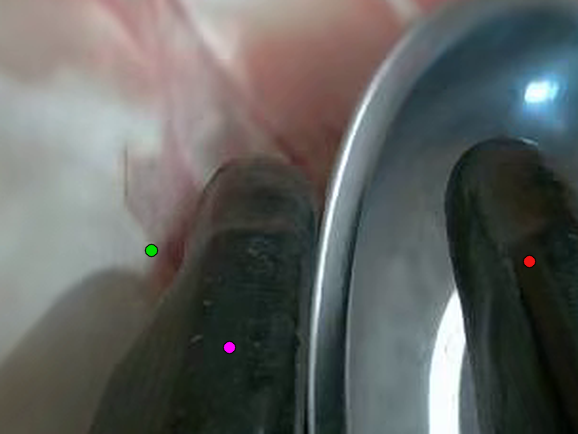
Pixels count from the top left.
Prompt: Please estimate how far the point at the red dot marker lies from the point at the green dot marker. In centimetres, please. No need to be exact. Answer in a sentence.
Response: The point at the red dot marker and the point at the green dot marker sit about 7 centimetres from each other.

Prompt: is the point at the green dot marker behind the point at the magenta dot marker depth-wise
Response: yes

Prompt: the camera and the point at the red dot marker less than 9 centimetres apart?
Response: yes

